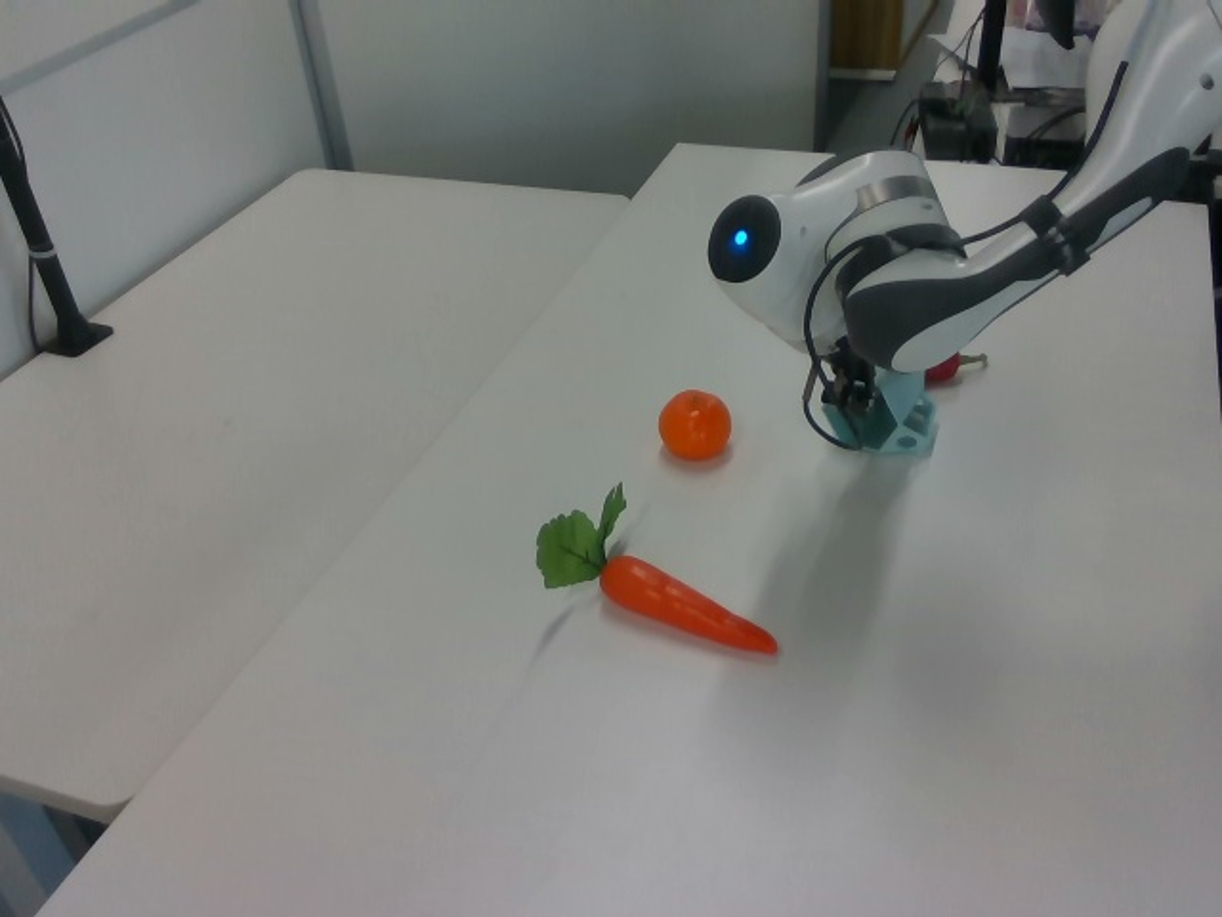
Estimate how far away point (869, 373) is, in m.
1.113
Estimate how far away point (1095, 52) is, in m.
0.817
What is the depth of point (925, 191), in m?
0.884
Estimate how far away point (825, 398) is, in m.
1.105
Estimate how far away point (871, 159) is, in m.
0.889
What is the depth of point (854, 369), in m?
1.097
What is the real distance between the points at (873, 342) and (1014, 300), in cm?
10.6
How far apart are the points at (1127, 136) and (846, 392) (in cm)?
36.6
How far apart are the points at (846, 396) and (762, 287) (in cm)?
23.4
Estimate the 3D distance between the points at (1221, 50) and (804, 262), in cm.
30.8
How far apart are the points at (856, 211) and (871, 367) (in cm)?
26.3
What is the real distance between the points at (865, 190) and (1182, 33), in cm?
23.0
